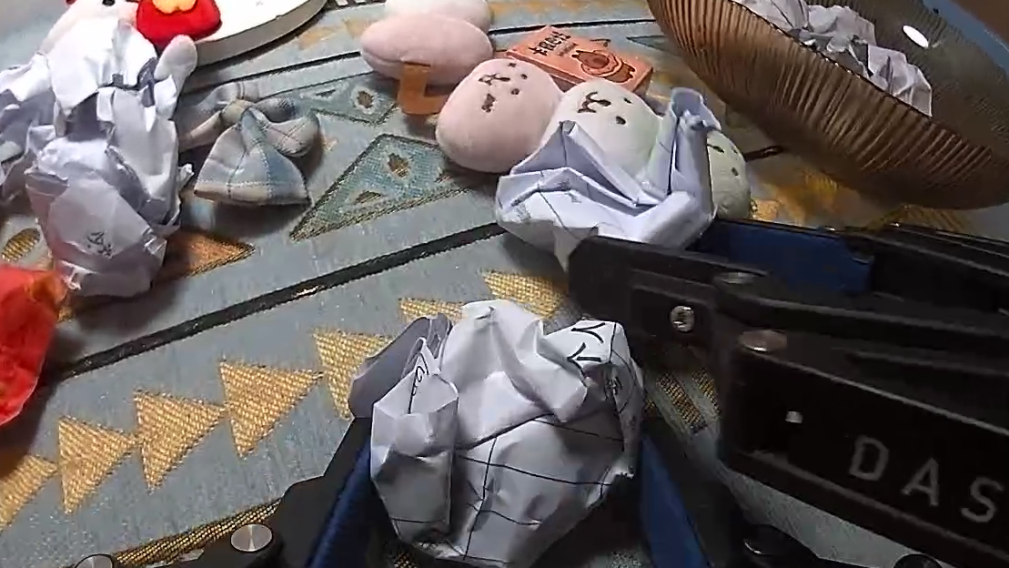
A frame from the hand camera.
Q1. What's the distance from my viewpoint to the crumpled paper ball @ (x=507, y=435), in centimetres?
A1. approx. 9.8 centimetres

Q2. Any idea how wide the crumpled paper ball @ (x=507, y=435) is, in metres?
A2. approx. 0.058 metres

